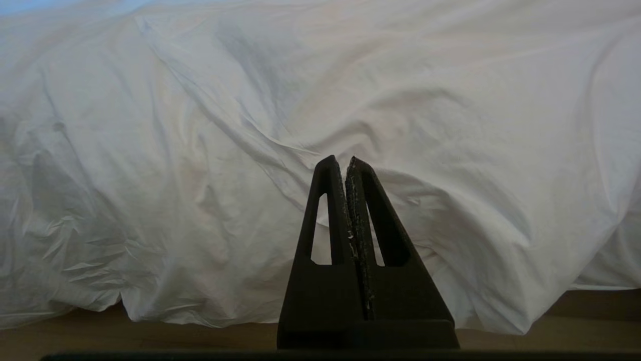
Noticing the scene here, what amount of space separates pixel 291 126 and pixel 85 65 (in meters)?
0.34

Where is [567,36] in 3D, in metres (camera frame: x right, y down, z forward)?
(0.298, -0.176, 0.389)

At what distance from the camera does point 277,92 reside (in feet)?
1.30

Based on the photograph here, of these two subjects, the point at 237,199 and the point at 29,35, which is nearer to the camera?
the point at 237,199

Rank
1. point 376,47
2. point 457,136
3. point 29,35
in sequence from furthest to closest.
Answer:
1. point 29,35
2. point 376,47
3. point 457,136

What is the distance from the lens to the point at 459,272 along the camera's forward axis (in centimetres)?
39.3

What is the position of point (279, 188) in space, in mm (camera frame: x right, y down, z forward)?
(-51, 8, 389)

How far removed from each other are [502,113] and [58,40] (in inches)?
25.95

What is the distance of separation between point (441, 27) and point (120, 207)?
46.5cm

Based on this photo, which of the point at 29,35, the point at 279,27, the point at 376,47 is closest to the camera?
the point at 376,47

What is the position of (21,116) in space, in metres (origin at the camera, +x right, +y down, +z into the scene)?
(-0.411, -0.089, 0.437)

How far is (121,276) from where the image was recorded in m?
0.50

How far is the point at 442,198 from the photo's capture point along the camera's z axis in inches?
13.43

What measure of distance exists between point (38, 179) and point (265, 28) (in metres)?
0.38

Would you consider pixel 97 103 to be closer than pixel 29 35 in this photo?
Yes

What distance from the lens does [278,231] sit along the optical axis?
1.329ft

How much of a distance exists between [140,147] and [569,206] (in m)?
0.49

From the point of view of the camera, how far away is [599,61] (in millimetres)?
355

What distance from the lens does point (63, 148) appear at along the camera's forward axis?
0.43m

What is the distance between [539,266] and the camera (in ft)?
1.04

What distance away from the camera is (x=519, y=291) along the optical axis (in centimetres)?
32.5

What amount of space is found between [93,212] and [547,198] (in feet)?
1.82

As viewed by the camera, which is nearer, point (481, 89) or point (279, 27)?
point (481, 89)
